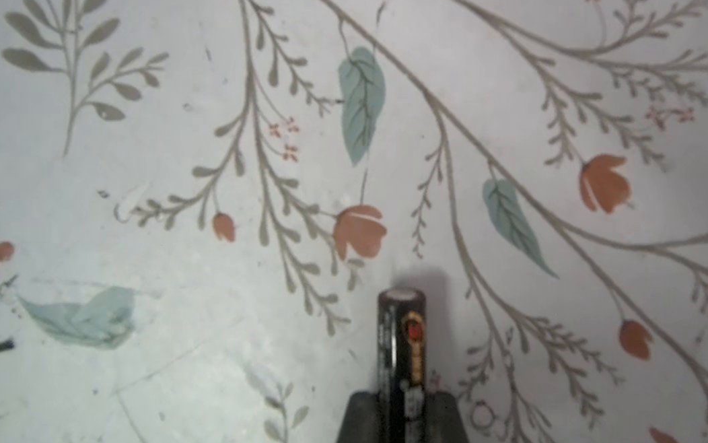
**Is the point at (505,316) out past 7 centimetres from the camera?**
yes

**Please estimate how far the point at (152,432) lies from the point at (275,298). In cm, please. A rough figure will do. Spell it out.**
four centimetres

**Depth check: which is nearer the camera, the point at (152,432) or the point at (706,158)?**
the point at (706,158)

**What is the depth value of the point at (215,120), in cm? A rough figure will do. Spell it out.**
ten centimetres

